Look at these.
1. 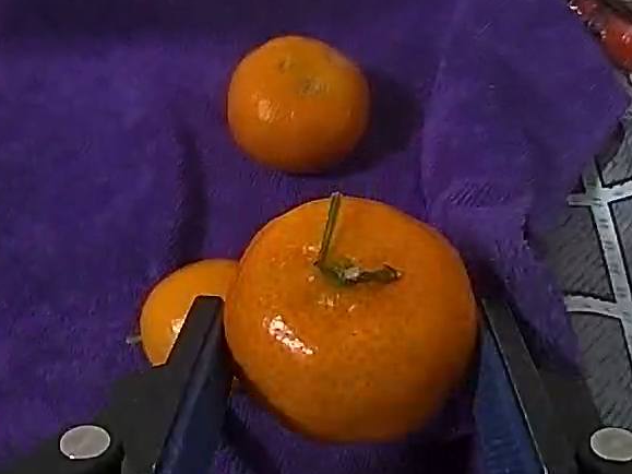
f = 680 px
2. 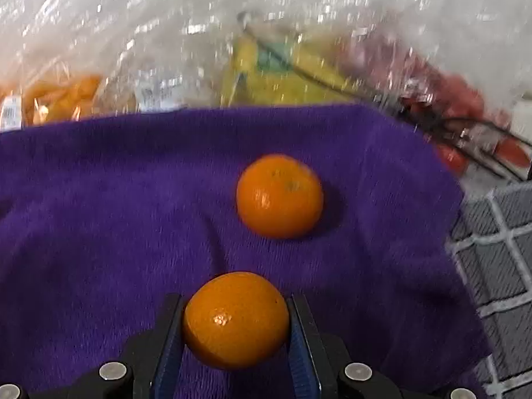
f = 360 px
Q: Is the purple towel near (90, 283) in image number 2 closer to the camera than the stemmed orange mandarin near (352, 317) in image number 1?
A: Nope.
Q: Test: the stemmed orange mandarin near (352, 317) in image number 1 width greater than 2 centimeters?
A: Yep.
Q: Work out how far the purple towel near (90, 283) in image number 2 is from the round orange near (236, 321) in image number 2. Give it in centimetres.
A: Roughly 10.0 centimeters.
